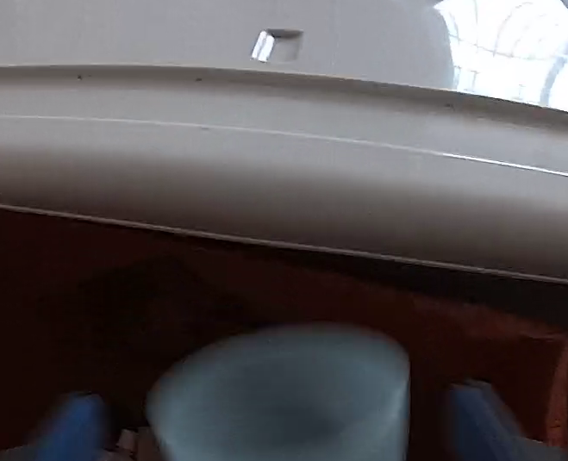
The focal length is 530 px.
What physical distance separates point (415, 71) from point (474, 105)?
30 mm

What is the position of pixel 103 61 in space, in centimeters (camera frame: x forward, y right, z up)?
(23.7, -8.6, 8.2)

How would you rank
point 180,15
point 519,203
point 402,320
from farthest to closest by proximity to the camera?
1. point 180,15
2. point 402,320
3. point 519,203

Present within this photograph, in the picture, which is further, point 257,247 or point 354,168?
point 257,247

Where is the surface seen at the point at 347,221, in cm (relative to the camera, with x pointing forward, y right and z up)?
(18.9, 2.3, 0.3)

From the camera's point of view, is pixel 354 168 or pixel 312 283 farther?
pixel 312 283

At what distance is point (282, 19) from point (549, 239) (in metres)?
0.162

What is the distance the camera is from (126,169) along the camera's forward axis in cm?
20.0

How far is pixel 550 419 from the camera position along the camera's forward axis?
186mm

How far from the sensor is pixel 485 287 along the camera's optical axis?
0.207m

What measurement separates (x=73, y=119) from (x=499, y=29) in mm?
209

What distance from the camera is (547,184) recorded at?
182mm

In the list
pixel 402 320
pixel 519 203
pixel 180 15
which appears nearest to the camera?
pixel 519 203

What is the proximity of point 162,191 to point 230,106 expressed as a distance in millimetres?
48

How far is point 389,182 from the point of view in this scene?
0.614 feet

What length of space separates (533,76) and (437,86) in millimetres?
51

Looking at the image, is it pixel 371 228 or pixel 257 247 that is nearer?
pixel 371 228

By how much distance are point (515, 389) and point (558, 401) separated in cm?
2.9

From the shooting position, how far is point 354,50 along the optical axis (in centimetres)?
23.4

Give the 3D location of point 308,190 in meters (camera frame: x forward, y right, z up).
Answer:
(0.190, 0.009, 0.014)

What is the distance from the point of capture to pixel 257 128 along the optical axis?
209 millimetres

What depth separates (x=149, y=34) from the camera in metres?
0.249

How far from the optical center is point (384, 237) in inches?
7.45
